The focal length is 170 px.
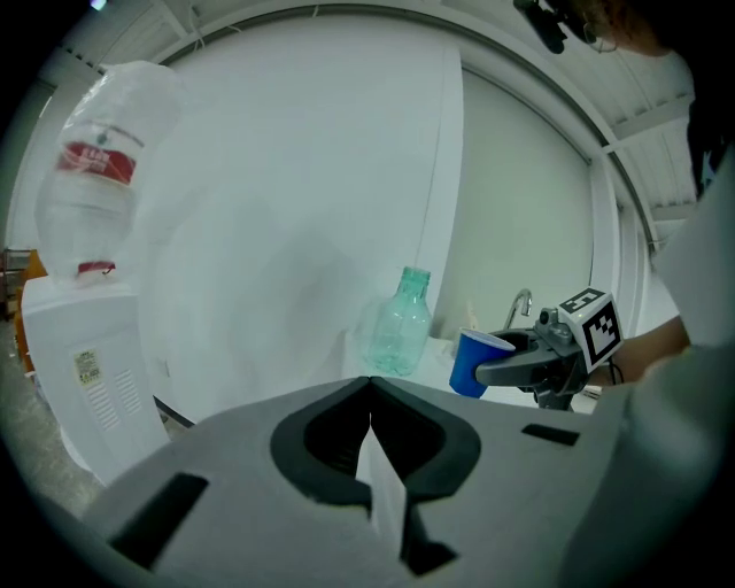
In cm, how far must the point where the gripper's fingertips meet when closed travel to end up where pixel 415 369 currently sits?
33.4

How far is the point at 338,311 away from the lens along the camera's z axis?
19.67 inches

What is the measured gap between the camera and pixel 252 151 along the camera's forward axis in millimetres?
432

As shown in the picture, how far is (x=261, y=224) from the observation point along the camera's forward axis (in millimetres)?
462

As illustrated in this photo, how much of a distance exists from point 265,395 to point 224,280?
424mm

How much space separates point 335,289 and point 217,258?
1.375ft

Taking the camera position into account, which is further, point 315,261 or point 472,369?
point 315,261

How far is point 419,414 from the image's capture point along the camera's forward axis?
0.197 feet

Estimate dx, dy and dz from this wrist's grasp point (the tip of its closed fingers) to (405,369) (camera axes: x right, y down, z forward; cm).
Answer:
(7.8, 12.3, 26.4)

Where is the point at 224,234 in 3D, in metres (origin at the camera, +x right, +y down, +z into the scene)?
(-0.472, -0.189, 0.456)

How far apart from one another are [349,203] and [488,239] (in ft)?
2.05

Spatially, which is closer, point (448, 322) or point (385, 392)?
point (385, 392)

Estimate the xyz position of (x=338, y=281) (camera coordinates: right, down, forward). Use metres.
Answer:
(-0.087, -0.030, 0.492)

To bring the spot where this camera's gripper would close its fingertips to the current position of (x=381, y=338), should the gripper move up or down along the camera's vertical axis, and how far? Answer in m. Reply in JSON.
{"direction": "down", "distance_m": 0.047}

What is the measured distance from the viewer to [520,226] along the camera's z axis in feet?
2.22

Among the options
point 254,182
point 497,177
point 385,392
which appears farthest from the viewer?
point 497,177

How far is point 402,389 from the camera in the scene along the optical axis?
0.09 metres

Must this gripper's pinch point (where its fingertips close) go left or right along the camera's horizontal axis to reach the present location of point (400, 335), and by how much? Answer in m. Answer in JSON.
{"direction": "right", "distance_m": 0.060}

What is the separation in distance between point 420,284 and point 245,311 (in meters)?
0.53

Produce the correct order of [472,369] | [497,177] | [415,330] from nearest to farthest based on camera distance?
[472,369] → [415,330] → [497,177]

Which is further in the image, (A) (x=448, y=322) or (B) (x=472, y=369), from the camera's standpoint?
(A) (x=448, y=322)

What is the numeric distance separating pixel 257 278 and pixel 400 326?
438 millimetres

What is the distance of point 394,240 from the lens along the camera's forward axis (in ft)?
1.61

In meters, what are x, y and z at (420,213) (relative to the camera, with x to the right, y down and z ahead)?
(0.158, -0.240, 0.485)

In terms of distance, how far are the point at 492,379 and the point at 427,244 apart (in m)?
0.42

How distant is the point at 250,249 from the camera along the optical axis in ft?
1.53

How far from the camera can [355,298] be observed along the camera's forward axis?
0.50m
